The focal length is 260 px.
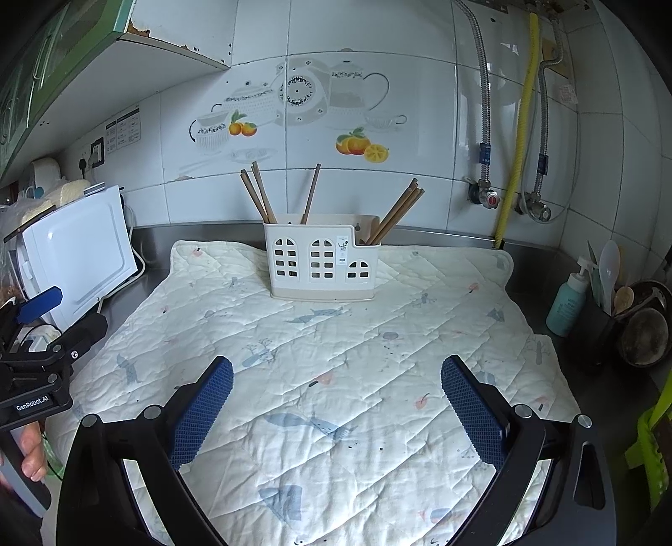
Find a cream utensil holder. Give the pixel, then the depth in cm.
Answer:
[321,263], 43.0 cm

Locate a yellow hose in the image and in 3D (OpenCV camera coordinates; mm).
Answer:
(519, 139), at (345, -275, 334)

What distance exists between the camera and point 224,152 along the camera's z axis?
46.2 cm

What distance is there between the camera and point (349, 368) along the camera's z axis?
32.5 centimetres

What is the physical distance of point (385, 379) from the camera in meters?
0.310

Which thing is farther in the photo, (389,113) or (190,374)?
(389,113)

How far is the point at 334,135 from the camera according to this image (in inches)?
16.94

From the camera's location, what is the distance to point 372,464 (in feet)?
0.685

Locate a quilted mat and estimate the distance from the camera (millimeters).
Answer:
[336,357], 345 millimeters

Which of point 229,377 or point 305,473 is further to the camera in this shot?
point 305,473

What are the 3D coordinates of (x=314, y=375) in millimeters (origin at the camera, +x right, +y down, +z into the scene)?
(-26, 114, 316)

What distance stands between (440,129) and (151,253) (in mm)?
770

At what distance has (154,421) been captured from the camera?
5.9 cm

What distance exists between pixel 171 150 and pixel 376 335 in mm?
603

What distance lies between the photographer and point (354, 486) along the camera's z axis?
7.43 inches

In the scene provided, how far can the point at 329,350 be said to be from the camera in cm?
35.5

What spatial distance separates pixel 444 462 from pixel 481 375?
14.3 centimetres

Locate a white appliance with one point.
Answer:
[80, 256]

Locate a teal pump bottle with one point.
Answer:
(567,300)

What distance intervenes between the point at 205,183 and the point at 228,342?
0.371m

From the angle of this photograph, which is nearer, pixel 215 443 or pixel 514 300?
pixel 215 443

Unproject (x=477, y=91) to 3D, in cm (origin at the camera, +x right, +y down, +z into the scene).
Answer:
(27.7, -37.9, 33.8)
